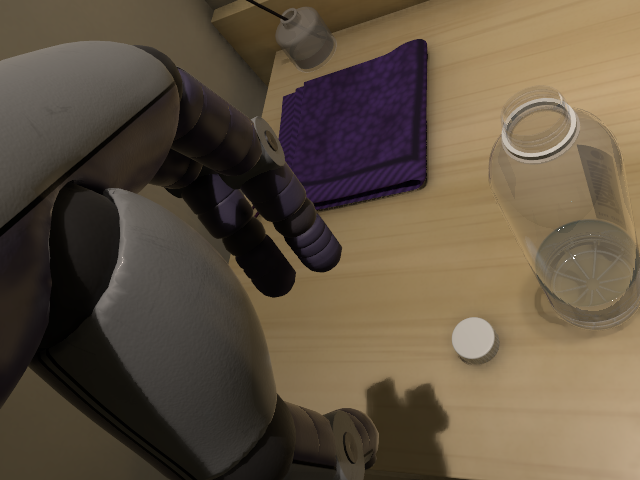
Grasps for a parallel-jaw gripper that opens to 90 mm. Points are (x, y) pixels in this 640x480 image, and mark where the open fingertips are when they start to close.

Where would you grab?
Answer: [[450, 367], [505, 318]]

